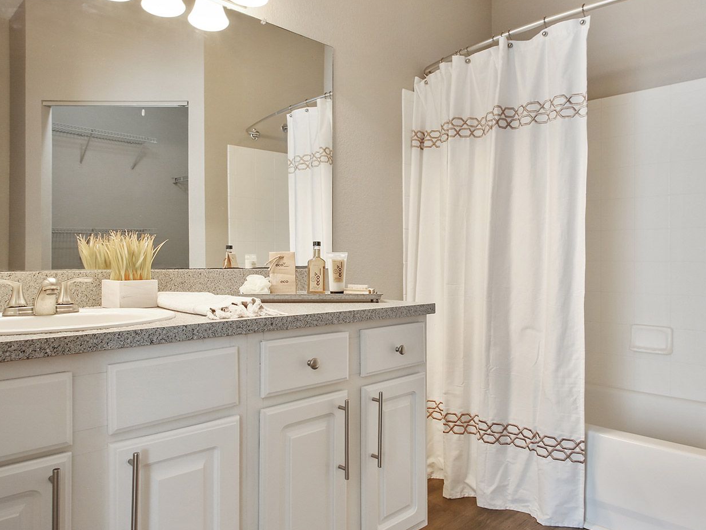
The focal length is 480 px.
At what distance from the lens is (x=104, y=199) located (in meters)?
1.43

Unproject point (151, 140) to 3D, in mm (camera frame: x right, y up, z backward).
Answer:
(-627, 386, -1525)

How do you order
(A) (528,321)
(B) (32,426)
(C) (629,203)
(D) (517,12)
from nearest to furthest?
1. (B) (32,426)
2. (A) (528,321)
3. (C) (629,203)
4. (D) (517,12)

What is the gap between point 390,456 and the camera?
56.3 inches

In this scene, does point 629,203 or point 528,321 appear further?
point 629,203

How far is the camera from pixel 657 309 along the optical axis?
229cm

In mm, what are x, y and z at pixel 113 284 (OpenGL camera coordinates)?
(-645, -53, -1312)

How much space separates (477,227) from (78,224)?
1511 millimetres

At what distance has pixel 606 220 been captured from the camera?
8.06 ft

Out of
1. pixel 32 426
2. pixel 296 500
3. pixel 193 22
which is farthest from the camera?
pixel 193 22

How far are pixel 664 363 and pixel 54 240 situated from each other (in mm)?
2528

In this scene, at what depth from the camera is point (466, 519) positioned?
1894 millimetres

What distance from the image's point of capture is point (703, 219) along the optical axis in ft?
7.09

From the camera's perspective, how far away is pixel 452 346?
2.15 meters

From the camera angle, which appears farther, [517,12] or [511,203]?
[517,12]

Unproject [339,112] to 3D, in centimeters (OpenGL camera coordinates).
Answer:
(-6, 65, -207)

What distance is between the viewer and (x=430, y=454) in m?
2.26

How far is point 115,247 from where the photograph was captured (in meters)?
1.34

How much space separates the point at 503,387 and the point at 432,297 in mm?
509

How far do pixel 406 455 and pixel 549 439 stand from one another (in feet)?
2.31

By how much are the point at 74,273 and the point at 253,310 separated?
1.87ft

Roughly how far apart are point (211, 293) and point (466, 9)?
2.24 m

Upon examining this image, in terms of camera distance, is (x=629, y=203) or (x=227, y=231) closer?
(x=227, y=231)
